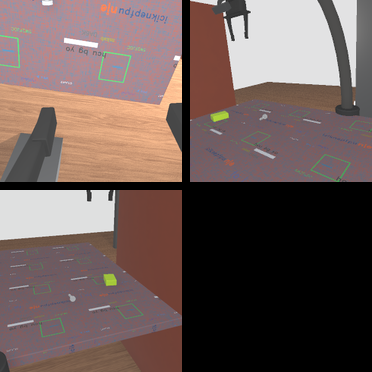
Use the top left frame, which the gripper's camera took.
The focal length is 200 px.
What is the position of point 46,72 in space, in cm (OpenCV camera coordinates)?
(-10.3, -4.3, 45.2)

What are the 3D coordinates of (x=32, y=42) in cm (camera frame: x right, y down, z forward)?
(-12.4, -10.2, 41.4)

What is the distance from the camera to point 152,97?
1.595 ft

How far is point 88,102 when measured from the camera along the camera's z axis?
58.82 inches

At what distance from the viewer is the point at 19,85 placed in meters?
0.471

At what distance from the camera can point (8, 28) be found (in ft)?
1.307

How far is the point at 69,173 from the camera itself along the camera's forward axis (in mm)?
1976

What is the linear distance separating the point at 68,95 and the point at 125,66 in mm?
1049

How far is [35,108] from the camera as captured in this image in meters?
1.531

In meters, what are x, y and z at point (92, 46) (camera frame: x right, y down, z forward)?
(0.004, -0.095, 0.417)

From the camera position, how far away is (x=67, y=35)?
0.405 meters

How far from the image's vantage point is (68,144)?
5.719ft

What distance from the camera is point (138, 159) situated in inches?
72.84
